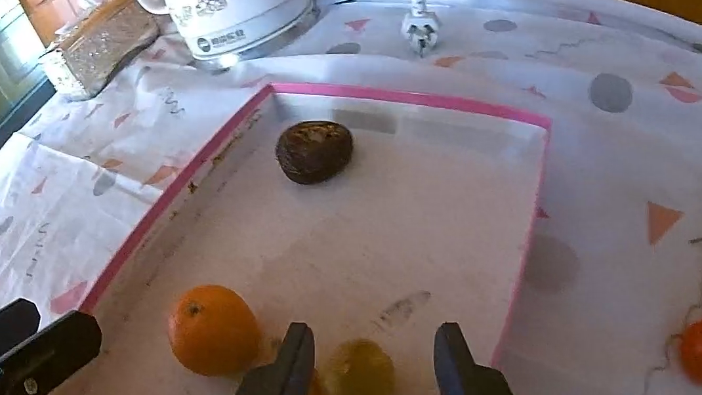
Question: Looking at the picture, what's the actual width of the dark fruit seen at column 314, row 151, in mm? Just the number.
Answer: 43

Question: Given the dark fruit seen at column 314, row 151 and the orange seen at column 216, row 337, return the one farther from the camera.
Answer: dark fruit

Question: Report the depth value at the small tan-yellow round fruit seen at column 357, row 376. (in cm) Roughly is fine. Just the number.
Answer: 13

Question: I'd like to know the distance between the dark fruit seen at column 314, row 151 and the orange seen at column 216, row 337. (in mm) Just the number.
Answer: 113

